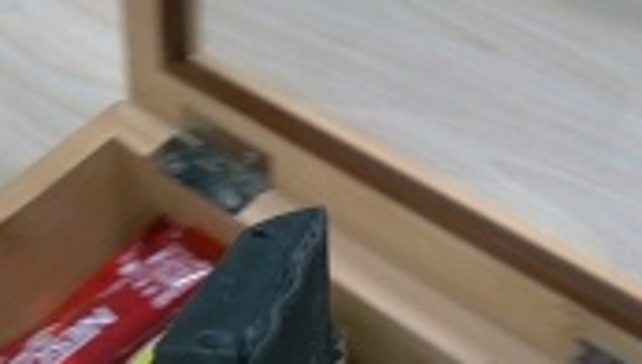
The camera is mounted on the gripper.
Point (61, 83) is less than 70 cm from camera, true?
yes
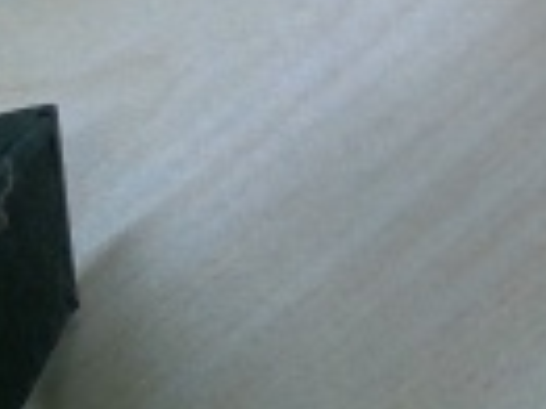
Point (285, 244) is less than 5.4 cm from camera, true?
no
